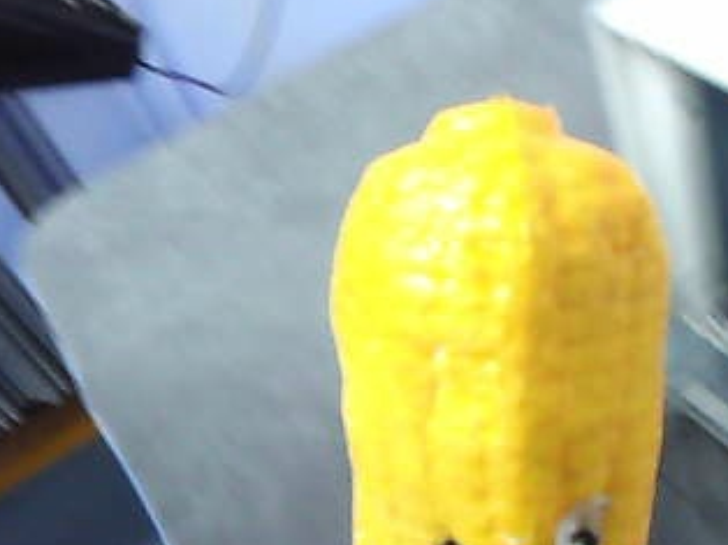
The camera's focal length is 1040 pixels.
Can you estimate how far the corn @ [494, 418] is from the point at [70, 26], in m? Roughly 0.125 m
If you measured from the camera, how much farther would the point at [56, 237] be than the point at [376, 223], in m? Roughly 0.667 m
Is the corn @ [494, 418] out past 0.08 m from the camera? True or false? True
camera to the point at [70, 26] distance pls
(in m) Roughly 0.205 m
How long would a straight line from the point at [654, 379] to the point at [376, 223] be, in m? Roughly 0.040 m
